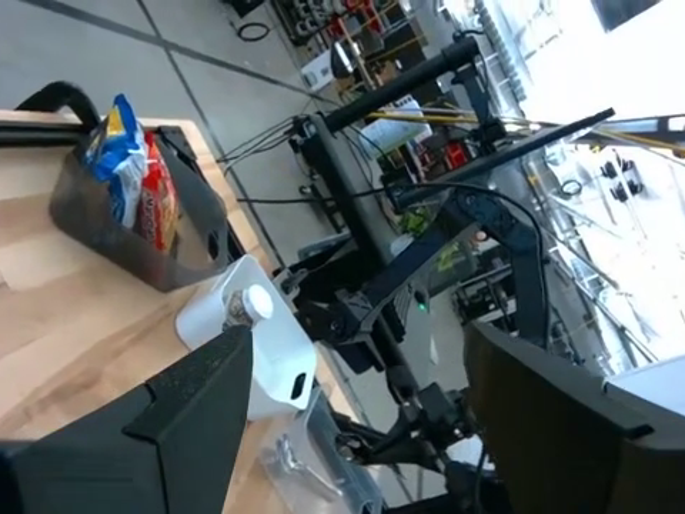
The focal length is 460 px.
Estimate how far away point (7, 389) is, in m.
0.361
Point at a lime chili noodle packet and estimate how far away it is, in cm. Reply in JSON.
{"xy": [117, 150], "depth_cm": 46.0}
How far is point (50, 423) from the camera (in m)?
0.379
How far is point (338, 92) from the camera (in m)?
5.408
